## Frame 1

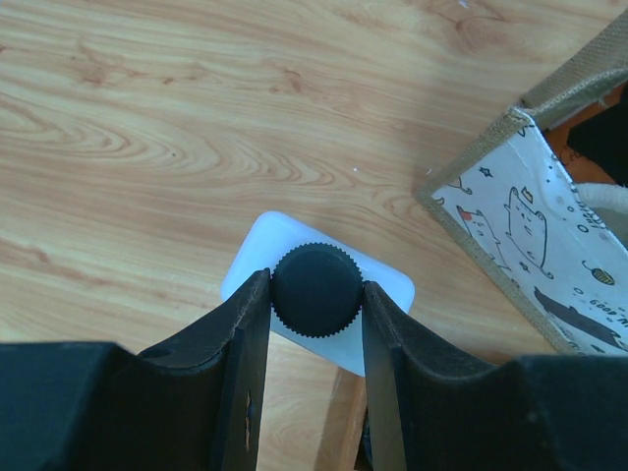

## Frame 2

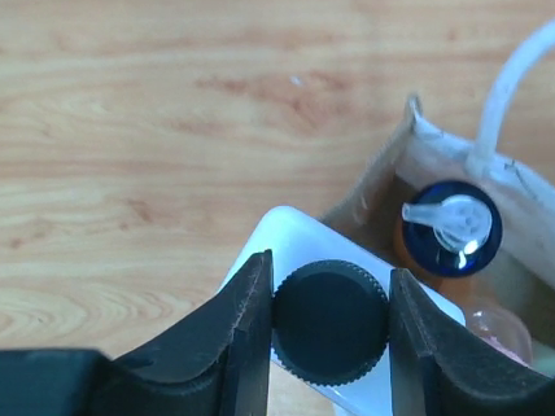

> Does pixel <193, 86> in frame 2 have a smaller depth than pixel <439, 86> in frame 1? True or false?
False
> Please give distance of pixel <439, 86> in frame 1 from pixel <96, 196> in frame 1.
About 31.9 centimeters
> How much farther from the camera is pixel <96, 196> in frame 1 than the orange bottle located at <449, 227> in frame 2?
10.8 centimeters
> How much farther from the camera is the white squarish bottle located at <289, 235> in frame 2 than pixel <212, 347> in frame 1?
8.2 centimeters
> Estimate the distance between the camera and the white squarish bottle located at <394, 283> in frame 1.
About 16.3 centimeters
